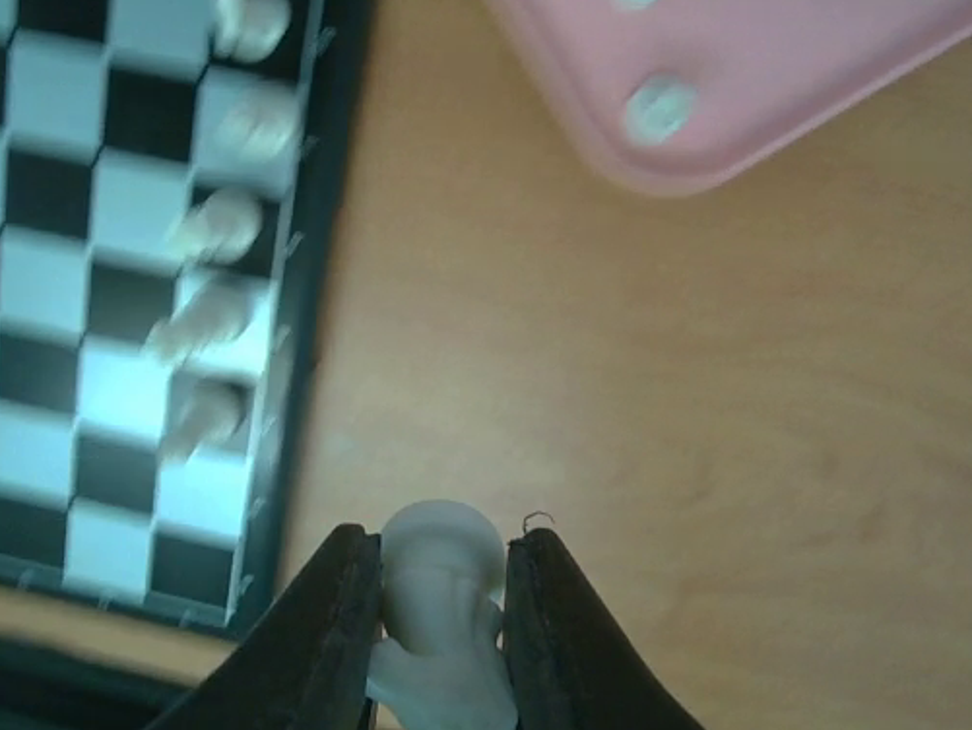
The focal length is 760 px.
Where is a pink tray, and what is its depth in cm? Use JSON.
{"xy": [813, 14], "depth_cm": 22.8}
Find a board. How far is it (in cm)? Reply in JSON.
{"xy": [28, 88], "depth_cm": 24.0}
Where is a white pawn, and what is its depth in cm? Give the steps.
Location: (214, 319)
Edge pixels: (159, 359), (244, 294)
Size in pixels = √((244 - 159)² + (359 - 294)²) = 107 px
Physical size ≈ 3.6 cm
Depth = focal length · physical size / size in pixels = 760 · 3.6 / 107 = 25.6 cm
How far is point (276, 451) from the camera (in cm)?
26.1
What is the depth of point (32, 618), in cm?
30.3
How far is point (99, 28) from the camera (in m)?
0.23
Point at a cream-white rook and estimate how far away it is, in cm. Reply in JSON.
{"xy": [437, 668], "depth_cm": 8.5}
